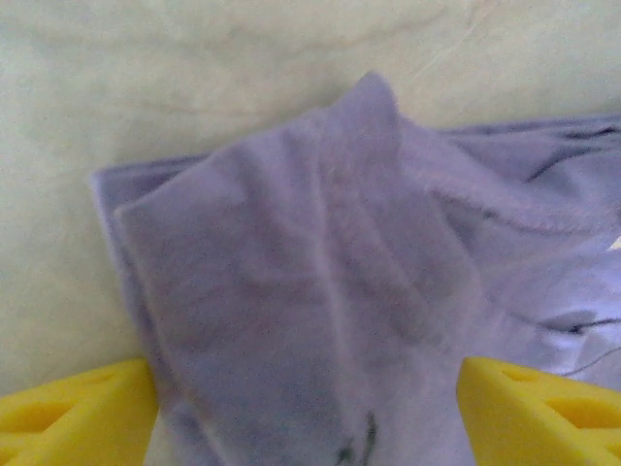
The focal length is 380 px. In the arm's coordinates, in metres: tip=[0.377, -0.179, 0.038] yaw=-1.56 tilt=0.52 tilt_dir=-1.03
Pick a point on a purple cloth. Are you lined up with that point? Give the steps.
Purple cloth: at (315, 271)
Where the gripper would land: (308, 378)
Error right in the image ≈ 0.002 m
Error up in the image ≈ 0.027 m
Image right, in the arm's axes = (cos(yaw), sin(yaw)) = (cos(-1.56), sin(-1.56)) = (0.011, -1.000)
Image up, in the arm's axes = (-sin(yaw), cos(yaw)) = (1.000, 0.011)
Move = error right × image right + error up × image up = 0.002 × (0.011, -1.000) + 0.027 × (1.000, 0.011) = (0.027, -0.002) m
Target = tip + move = (0.377, -0.179) + (0.027, -0.002) = (0.404, -0.181) m
Length of the move = √(0.027² + (-0.002)²) = 0.027 m
Lined up (within 0.02 m)? 0.027 ≥ 0.02, so no
